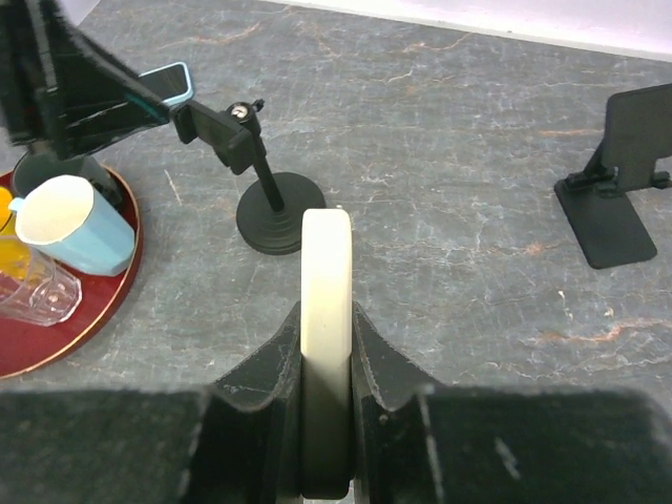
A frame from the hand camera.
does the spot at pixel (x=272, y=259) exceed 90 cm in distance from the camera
nope
